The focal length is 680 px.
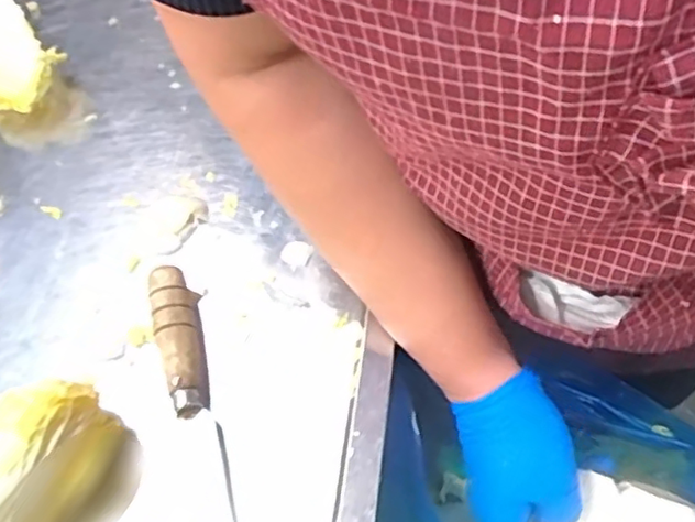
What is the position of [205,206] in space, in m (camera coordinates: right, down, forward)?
(-0.100, -0.038, 0.494)

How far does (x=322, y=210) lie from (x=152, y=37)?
31.5cm

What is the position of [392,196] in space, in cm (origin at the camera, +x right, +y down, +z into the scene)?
(2.4, -3.3, 35.9)

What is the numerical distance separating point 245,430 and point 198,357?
0.176 ft

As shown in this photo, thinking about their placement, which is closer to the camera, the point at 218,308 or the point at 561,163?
the point at 561,163

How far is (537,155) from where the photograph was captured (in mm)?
226

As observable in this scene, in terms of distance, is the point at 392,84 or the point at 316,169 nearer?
the point at 392,84

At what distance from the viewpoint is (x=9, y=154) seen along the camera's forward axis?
539mm

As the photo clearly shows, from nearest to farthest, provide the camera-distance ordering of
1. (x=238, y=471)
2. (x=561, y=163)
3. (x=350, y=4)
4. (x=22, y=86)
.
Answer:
(x=350, y=4) < (x=561, y=163) < (x=238, y=471) < (x=22, y=86)

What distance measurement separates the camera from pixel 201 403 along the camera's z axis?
0.409m

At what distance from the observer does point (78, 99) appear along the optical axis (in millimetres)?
565

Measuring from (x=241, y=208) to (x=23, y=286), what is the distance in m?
0.156

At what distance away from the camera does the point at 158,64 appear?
0.574m

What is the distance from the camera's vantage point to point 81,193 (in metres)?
0.512

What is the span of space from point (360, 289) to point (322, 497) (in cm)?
12.0

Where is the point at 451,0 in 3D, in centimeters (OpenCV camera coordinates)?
(2.8, -6.9, 18.4)

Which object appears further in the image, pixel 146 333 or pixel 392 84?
pixel 146 333

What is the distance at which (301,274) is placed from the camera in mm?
461

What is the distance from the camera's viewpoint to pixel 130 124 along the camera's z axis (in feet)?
1.783

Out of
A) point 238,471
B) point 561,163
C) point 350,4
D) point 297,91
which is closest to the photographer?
point 350,4

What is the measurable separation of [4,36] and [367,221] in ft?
1.328

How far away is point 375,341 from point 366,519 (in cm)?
10.3

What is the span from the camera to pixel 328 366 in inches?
16.63
